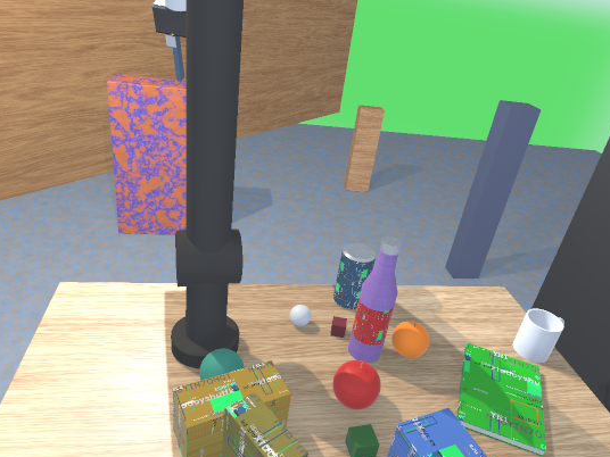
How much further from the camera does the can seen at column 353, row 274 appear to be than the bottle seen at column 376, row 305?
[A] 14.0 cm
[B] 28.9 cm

A

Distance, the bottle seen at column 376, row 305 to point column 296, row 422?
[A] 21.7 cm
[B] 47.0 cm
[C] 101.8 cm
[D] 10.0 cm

A

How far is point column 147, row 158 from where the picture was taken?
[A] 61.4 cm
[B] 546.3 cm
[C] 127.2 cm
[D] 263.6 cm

D

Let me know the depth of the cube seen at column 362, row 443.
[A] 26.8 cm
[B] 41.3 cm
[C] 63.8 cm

C

